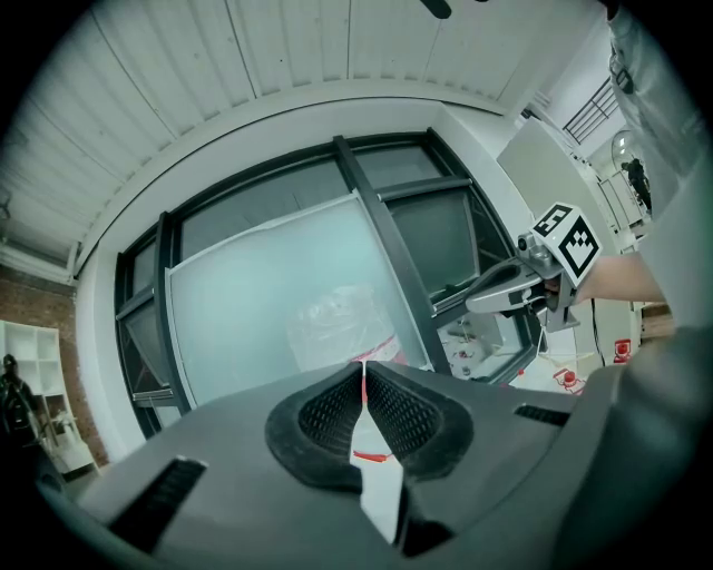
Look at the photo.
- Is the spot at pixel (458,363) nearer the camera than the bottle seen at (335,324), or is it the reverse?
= bottle seen at (335,324)
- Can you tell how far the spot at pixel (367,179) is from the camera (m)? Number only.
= 1.03
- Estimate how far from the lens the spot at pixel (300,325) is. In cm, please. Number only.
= 34
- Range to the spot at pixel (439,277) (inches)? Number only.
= 50
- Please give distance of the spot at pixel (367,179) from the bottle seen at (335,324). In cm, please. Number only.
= 105
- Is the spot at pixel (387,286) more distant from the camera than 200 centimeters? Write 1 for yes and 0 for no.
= 0
